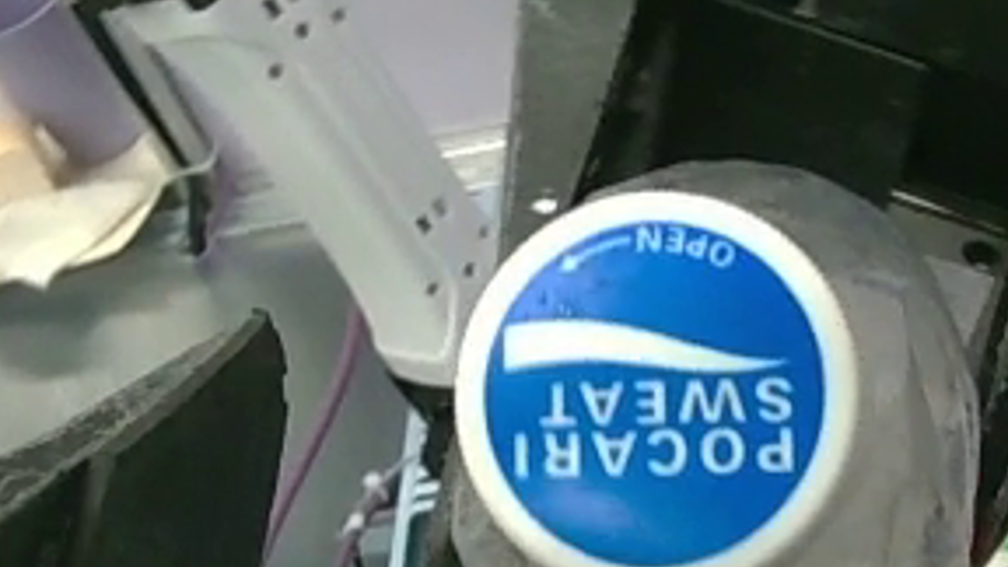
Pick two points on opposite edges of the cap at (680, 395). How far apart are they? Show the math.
Physical size ≈ 2.8 cm
Edges: (456, 395), (855, 395)
Size in pixels = 855 - 456 = 399 px
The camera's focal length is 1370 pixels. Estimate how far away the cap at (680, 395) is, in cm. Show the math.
Depth = focal length × physical size / size in pixels = 1370 × 2.8 / 399 = 9.6 cm
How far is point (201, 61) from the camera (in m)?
0.482
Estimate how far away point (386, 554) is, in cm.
68.9
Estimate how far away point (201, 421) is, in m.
0.124
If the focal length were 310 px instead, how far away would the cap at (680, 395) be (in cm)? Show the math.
Depth = focal length × physical size / size in pixels = 310 × 2.8 / 399 = 2.2 cm
